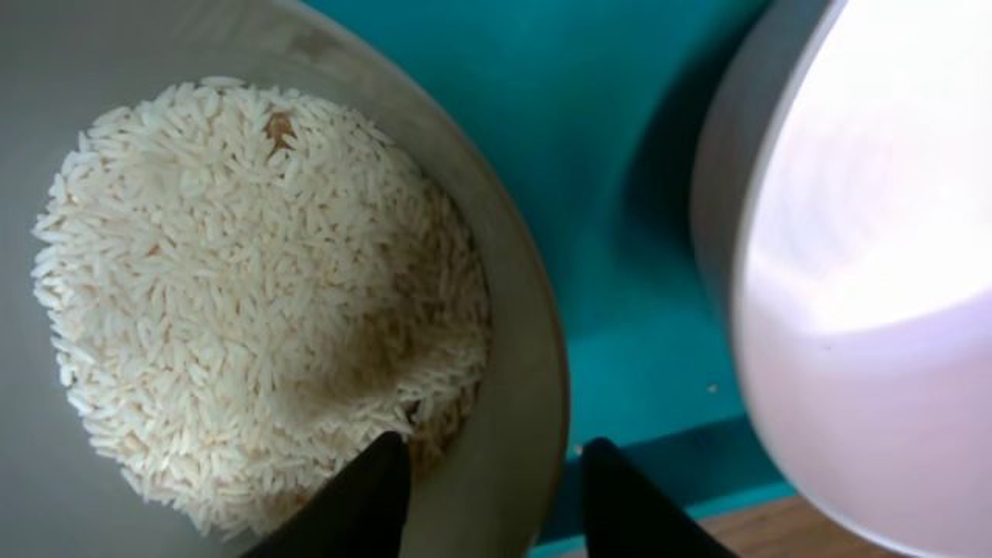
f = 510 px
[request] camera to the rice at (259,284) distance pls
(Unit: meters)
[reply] Close to 0.108 m.
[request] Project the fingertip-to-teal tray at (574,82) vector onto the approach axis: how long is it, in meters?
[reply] Roughly 0.040 m ahead of the tips.
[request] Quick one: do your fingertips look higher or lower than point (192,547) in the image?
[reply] The fingertips are higher in the image.
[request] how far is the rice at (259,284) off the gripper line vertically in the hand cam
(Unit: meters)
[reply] Roughly 0.024 m up.
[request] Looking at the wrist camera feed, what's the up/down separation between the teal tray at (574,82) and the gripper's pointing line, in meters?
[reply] 0.063 m up relative to the gripper axis.
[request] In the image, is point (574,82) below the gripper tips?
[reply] No.
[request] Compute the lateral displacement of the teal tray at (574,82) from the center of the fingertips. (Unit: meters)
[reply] Approximately 0.016 m to the right.
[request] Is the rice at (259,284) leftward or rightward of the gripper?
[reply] Left, judging by the image.
